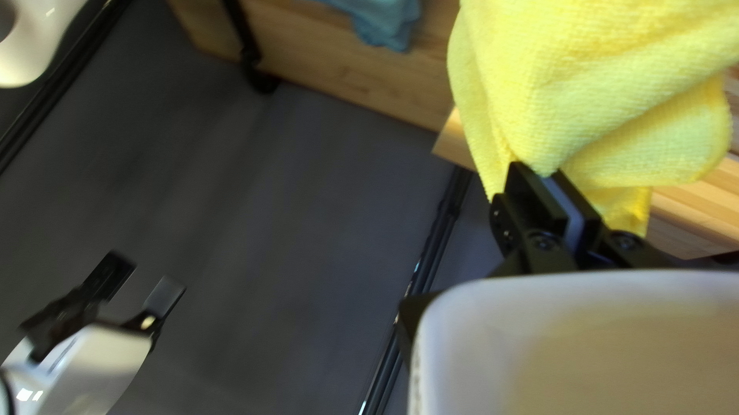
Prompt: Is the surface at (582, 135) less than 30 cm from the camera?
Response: Yes

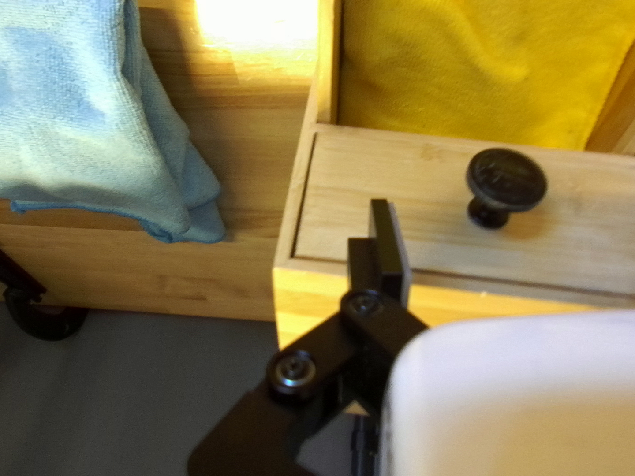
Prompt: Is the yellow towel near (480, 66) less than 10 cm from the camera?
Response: No

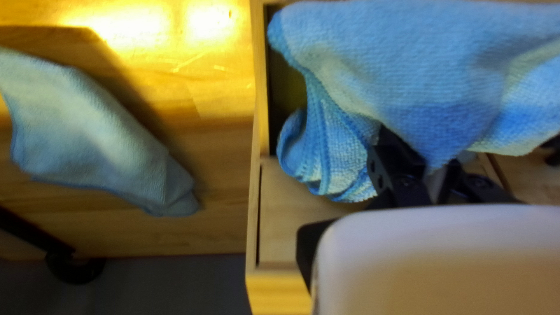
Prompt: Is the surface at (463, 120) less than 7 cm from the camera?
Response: No

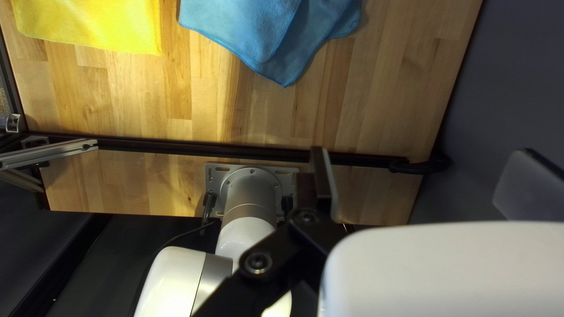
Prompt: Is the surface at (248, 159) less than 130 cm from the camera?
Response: Yes

